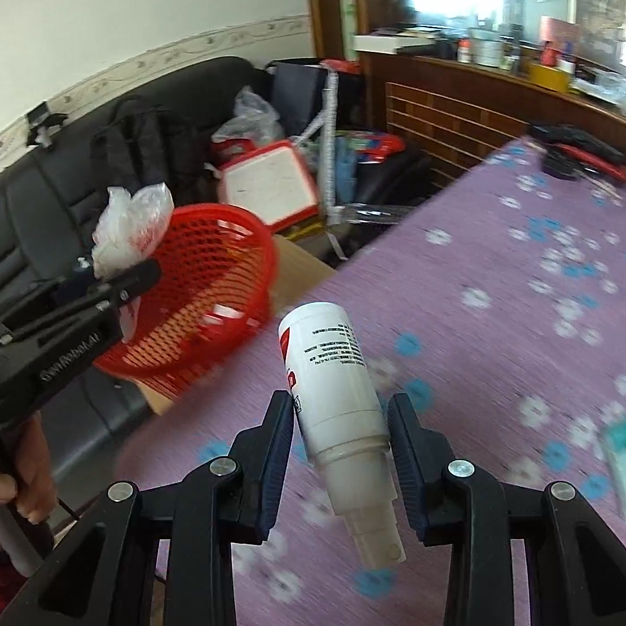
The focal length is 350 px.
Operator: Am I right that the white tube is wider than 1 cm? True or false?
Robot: True.
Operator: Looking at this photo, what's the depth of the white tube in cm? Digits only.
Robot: 10.9
